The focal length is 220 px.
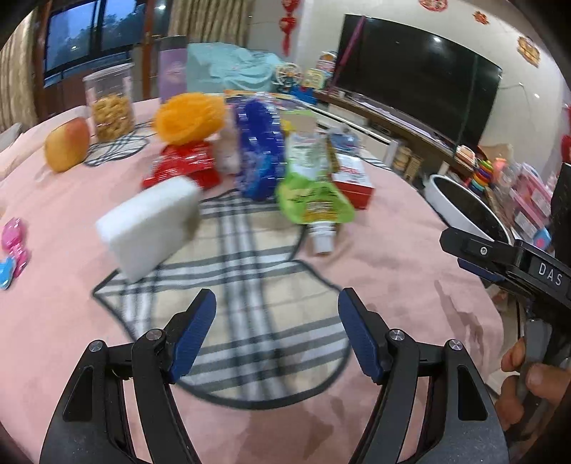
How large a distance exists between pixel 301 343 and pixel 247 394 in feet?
0.155

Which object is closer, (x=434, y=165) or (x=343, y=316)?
(x=343, y=316)

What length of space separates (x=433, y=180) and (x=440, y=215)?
0.309ft

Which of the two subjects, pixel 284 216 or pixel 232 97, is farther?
pixel 232 97

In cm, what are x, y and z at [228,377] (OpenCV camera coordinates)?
(-2.6, 8.0, 10.4)

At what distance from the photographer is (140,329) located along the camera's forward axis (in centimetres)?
11.2

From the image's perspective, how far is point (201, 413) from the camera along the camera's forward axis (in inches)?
3.35

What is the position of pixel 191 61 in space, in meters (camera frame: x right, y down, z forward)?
(-0.826, -1.716, 1.559)

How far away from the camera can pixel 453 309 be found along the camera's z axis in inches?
6.14

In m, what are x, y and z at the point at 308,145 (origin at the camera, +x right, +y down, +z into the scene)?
(0.036, -0.096, 0.222)

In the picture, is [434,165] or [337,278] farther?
[434,165]

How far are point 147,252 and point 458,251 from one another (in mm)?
217

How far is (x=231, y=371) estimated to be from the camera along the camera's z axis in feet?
0.350

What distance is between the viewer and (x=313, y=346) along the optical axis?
0.126 metres

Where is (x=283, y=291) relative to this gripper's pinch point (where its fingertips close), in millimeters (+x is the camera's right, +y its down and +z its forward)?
(6, 5, 23)

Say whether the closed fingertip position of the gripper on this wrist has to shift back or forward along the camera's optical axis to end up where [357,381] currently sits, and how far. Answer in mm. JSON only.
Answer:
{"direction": "back", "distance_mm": 20}

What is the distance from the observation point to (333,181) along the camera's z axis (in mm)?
224

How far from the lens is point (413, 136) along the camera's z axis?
1.069 m

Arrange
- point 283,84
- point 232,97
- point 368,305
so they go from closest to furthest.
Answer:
point 368,305 → point 232,97 → point 283,84

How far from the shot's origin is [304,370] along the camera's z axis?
0.114m

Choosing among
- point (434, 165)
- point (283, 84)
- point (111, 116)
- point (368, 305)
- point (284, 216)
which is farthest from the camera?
point (283, 84)

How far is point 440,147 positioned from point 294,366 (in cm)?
144.3

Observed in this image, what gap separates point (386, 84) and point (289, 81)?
2.871 feet

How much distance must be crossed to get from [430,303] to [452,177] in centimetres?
131.6

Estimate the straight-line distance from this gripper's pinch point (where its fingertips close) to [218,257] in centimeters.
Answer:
5.9

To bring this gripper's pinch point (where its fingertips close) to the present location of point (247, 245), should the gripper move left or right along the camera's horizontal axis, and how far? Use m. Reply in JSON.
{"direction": "left", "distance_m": 0.022}

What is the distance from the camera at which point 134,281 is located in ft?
0.436
